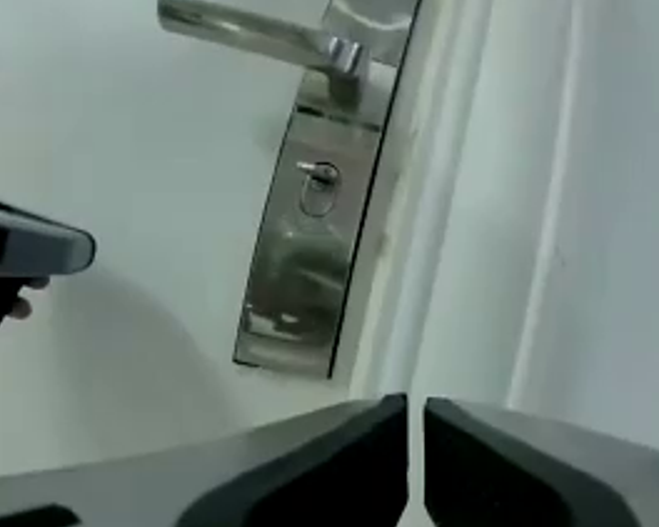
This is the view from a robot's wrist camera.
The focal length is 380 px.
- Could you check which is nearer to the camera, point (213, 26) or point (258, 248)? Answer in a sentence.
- Point (213, 26) is closer to the camera.
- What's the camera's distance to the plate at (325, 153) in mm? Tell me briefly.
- Roughly 256 mm from the viewpoint.
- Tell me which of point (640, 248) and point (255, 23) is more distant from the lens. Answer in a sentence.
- The more distant is point (640, 248).
